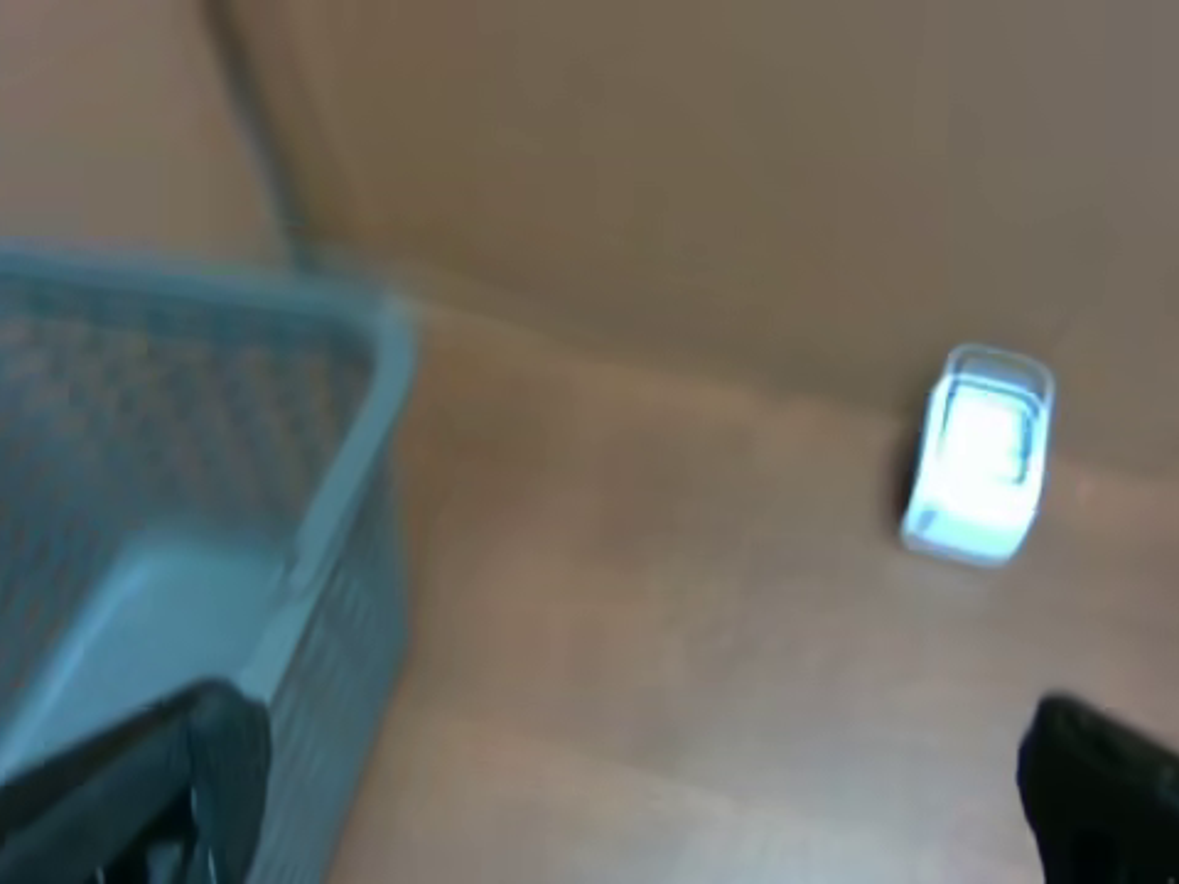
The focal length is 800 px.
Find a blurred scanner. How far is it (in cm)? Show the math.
Position in the image: (978, 455)
Edges: (919, 442), (1043, 469)
Size in pixels = √((1043 - 919)² + (469 - 442)²) = 127 px
True size ≈ 9.6 cm
Depth = focal length × true size / size in pixels = 800 × 9.6 / 127 = 60.5 cm
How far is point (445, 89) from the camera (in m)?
0.66
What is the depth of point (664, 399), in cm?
73.0
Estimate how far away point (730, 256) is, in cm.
70.1
